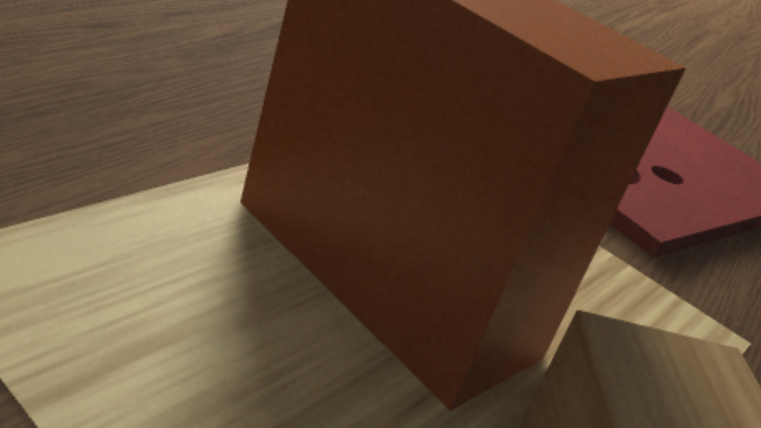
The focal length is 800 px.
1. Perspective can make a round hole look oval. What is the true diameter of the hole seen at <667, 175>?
0.020 m
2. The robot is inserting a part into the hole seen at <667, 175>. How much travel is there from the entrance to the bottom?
0.006 m
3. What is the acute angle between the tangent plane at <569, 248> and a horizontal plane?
90 deg
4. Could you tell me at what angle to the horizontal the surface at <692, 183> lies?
1 deg
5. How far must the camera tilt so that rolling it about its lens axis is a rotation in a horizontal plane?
59 deg
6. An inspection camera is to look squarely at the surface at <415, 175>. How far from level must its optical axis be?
0 deg
